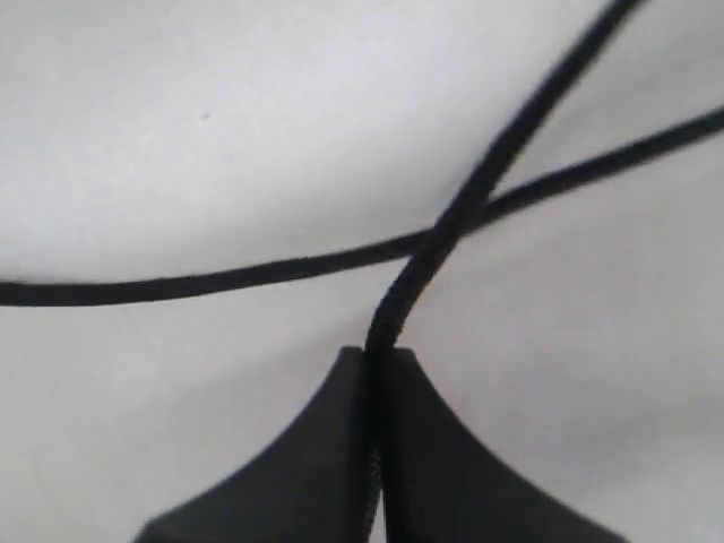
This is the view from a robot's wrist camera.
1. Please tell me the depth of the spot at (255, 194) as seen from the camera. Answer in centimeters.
17.3 centimeters
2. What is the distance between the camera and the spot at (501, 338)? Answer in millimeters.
176 millimeters
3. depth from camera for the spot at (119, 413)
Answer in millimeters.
194 millimeters
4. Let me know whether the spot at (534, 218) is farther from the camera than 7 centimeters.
Yes
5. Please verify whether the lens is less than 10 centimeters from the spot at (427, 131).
No
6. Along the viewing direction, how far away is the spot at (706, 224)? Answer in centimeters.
16.4 centimeters
